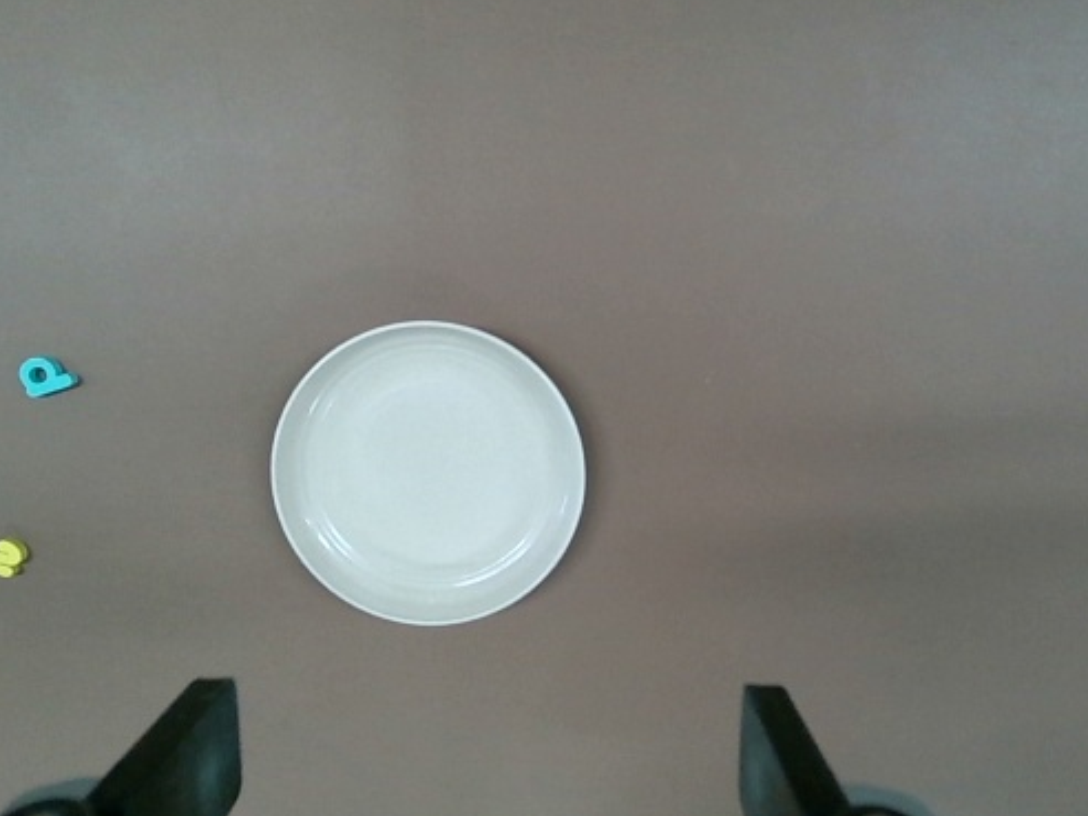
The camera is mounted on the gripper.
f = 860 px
Q: The empty beige plate at [427, 474] — how wide is it in reality (inches)? Say it as you would aloud.
A: Eight inches
